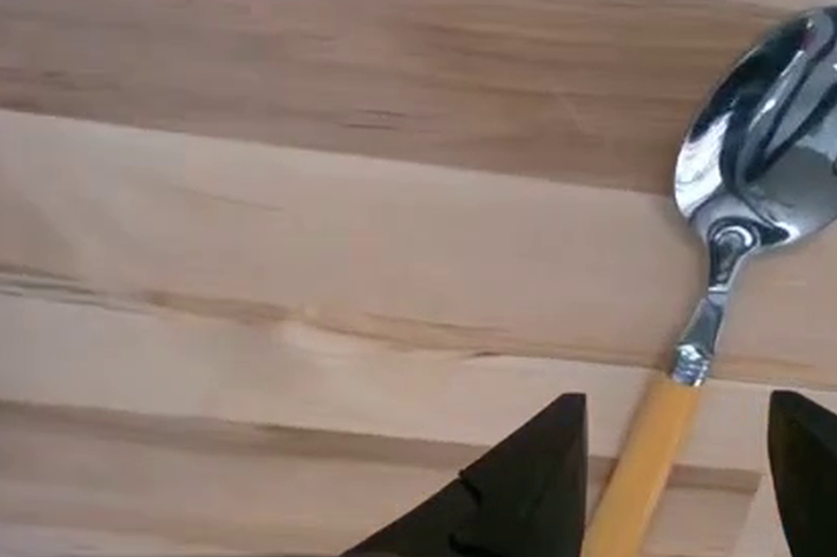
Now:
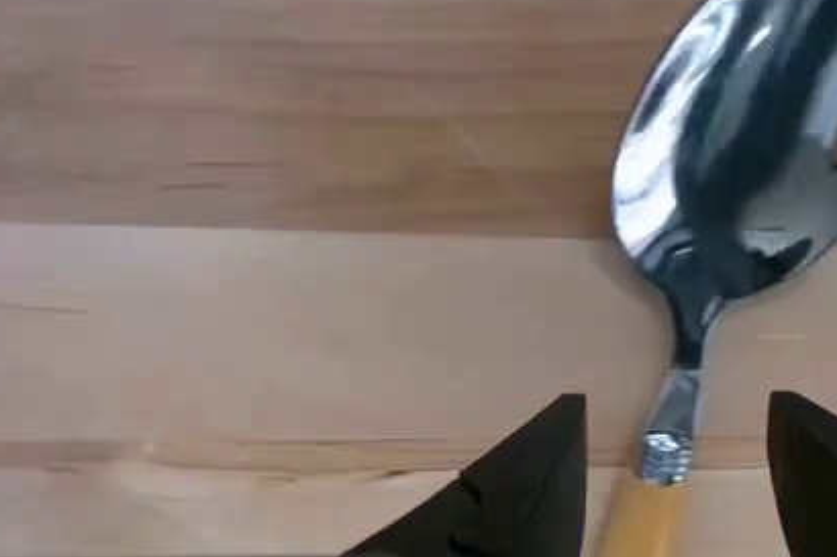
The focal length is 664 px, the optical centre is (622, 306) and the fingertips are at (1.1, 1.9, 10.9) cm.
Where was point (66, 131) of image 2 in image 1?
[283, 80]
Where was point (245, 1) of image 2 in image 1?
out of view
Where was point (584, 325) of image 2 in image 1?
[641, 258]
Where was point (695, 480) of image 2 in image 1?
[711, 386]
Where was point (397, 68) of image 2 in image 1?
[526, 55]
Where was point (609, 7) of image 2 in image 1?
[693, 24]
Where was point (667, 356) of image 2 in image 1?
[700, 288]
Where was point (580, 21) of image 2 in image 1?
[669, 33]
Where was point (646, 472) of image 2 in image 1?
[675, 372]
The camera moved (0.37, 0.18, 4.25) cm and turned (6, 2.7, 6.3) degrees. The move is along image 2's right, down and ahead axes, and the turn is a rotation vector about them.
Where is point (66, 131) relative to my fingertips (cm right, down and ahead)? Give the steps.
Same point in image 1: (283, 80)
Lens distortion: small
Without the rotation = (283, 80) rotated by (-6, -2.7, -6.3) degrees = (233, 190)
Parallax in x = 233 - 66 = 167 px
Pixels from centre = 233 - 622 = -389 px
Depth = (focal length * move right - pixels from centre * move ahead) / parallax = (664 * 0.37 - (-389) * 4.25) / 167 = (245.68 - (-1653.25)) / 167 = 1898.93 / 167 = 11.4 cm
Right of the camera ~ -9.7 cm
Down from the camera ~ -3.0 cm
From the fingertips = (right, down, depth) - fingertips = (-9.7, -3.0, 11.4) - (1.1, 1.9, 10.9) = (-10.8, -4.9, 0.5) cm
Between the fingers? no
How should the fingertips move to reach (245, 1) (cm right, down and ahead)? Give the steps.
Same point in image 1: out of view, so can't triangulate
Depth ~ 9.9 cm
Right of the camera = (x - centre x) * depth / focal length = (245 - 622) * 9.9 / 664 = -5.6 cm
Down from the camera = (y - centre y) * depth / focal length = (1 - 306) * 9.9 / 664 = -4.5 cm
From the fingertips = (right, down, depth) - fingertips = (-5.6, -4.5, 9.9) - (1.1, 1.9, 10.9) = (-6.7, -6.4, -1.0) cm
Between the fingers? no
